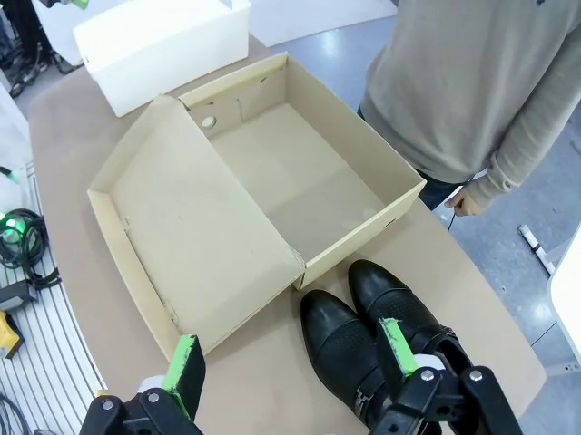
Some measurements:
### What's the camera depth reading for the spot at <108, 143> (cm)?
57.8 cm or so.

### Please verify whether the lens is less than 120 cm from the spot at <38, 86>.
No

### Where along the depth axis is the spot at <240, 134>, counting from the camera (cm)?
59.2 cm.

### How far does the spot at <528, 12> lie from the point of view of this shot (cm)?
It's 30.9 cm away.

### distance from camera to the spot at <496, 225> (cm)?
The depth is 154.6 cm.

